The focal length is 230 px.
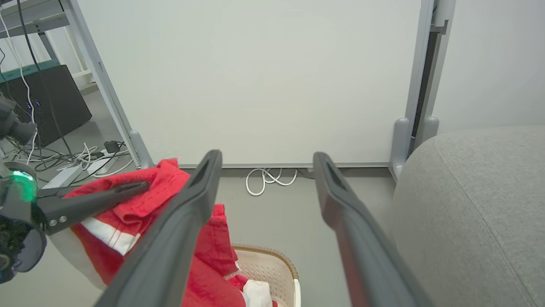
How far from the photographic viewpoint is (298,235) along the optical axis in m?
0.670

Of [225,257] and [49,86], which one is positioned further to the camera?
[49,86]

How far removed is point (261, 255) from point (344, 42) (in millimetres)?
559

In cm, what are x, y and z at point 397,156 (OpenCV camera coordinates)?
(41.1, 1.0, 74.9)

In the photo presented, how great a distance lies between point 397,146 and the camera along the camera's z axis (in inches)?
28.83

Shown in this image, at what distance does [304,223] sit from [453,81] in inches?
22.69

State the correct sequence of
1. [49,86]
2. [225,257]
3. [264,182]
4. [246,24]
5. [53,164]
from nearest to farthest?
1. [225,257]
2. [246,24]
3. [264,182]
4. [53,164]
5. [49,86]

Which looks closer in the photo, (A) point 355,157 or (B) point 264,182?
(A) point 355,157

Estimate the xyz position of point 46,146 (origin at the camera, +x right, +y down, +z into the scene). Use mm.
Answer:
(-1551, -45, 1480)

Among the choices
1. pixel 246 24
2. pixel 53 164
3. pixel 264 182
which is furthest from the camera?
pixel 53 164

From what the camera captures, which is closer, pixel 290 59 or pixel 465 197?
pixel 465 197

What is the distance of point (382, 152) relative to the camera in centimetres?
75.5

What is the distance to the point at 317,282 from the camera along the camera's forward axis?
55.1 centimetres

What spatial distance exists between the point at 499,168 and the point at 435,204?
0.302 feet

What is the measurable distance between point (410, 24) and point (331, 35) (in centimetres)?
19.1

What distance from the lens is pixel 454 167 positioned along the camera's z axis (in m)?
0.335

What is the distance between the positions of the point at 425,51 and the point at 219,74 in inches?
22.75

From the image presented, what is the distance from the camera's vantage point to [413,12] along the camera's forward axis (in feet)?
1.753

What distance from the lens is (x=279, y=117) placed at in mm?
744

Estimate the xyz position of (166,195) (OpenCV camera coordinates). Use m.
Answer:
(-0.090, 0.036, 0.193)

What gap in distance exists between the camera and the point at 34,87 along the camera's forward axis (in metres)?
1.378

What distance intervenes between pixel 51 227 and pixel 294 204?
0.672 m

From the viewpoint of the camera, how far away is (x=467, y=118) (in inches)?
25.67
